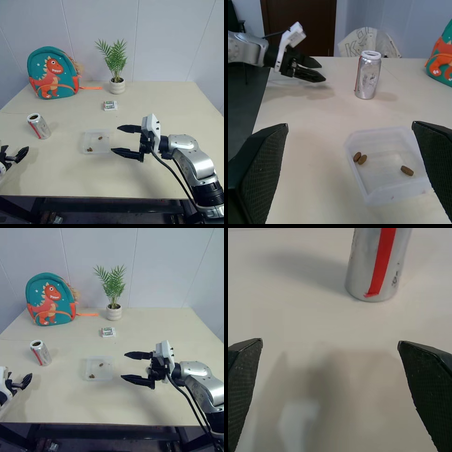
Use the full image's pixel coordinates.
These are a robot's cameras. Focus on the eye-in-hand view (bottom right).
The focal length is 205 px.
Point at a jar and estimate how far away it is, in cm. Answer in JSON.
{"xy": [381, 252], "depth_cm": 15.2}
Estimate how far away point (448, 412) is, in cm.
6.6
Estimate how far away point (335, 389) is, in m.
0.122
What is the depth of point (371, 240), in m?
0.148
